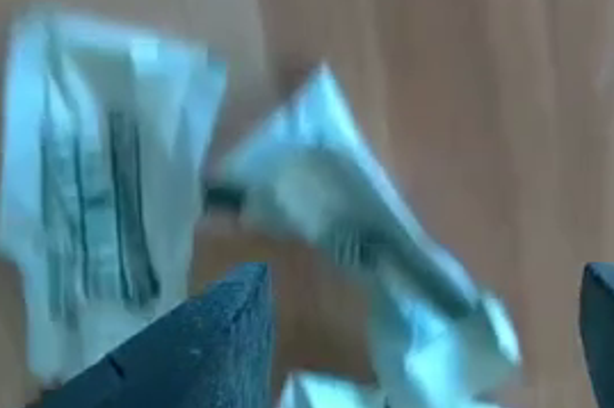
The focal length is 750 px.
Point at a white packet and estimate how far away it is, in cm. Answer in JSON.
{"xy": [112, 85], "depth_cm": 11.5}
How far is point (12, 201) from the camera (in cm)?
11.8
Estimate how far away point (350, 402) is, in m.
0.125
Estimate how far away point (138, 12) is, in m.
0.113
